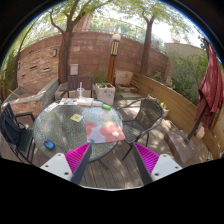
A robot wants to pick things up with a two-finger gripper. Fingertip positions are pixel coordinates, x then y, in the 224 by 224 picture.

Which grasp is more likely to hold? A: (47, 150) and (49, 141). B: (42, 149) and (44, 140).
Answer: A

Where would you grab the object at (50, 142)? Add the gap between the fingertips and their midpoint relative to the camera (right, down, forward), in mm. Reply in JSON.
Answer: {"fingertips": [[44, 147], [53, 142]], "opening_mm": 81, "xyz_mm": [-395, 207, 406]}

